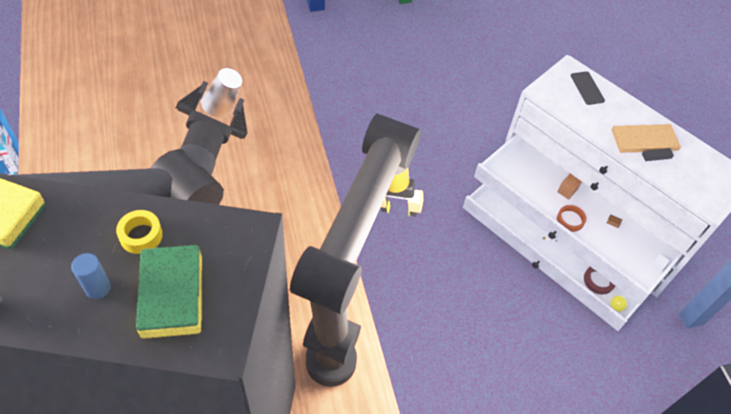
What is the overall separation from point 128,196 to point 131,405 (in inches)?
9.98

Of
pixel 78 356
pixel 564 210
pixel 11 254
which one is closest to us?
pixel 78 356

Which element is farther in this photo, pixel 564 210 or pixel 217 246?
pixel 564 210

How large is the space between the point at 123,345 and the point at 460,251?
6.422ft

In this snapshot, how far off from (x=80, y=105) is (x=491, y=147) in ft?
5.558

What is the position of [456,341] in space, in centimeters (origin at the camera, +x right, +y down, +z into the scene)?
(31.0, 45.7, 240.6)

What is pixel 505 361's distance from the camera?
237.3cm

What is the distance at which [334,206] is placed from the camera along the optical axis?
1.583 m

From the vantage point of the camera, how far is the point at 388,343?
7.830 feet

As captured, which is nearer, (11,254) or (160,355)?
(160,355)

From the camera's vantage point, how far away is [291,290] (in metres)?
1.021

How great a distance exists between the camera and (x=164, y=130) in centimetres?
167.9

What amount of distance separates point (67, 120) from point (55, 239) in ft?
3.166

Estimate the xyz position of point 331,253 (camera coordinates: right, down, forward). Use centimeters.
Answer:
(-5.0, 6.7, 103.3)

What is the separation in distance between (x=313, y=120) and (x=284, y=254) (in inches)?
33.43

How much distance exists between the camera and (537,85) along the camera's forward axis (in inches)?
96.35

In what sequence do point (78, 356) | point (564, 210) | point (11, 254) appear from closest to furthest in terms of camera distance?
point (78, 356)
point (11, 254)
point (564, 210)

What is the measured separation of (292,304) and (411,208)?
31.1cm

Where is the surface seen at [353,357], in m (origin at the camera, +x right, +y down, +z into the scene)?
(-0.022, 0.287, 1.347)

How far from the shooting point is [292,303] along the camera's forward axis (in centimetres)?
144.3

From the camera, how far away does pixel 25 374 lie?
2.659ft

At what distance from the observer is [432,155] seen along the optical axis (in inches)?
112.45
